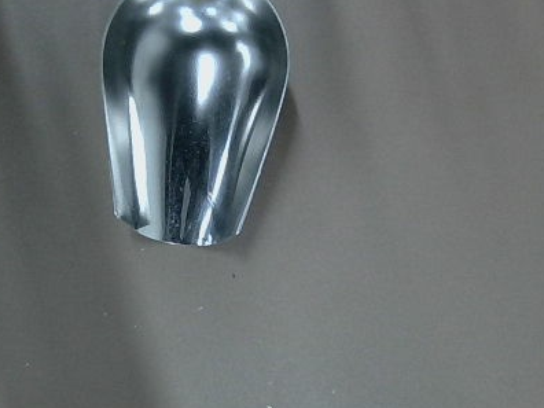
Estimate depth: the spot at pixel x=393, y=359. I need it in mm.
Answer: 368
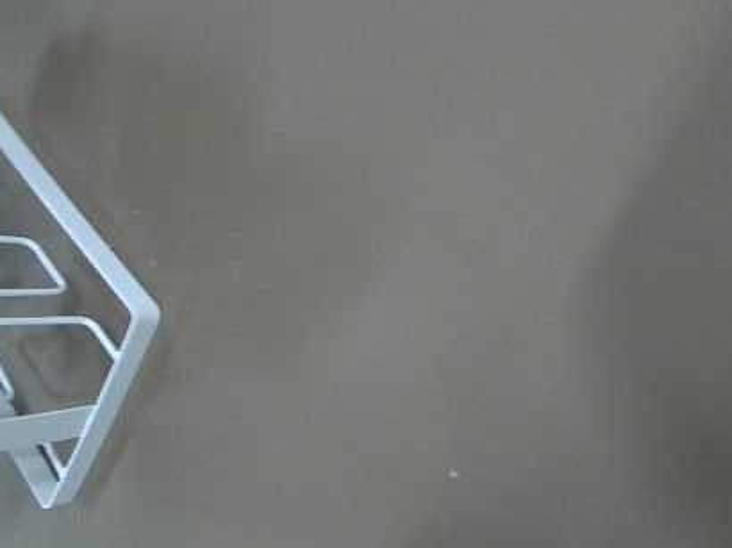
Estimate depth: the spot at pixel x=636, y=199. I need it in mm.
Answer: 231
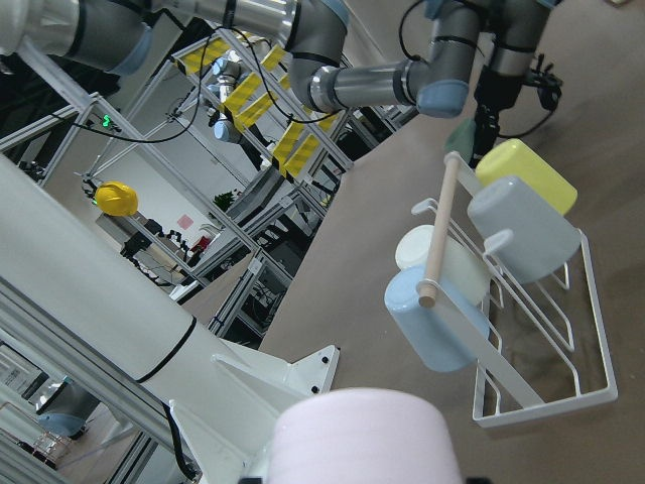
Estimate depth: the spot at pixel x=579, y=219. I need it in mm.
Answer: 581
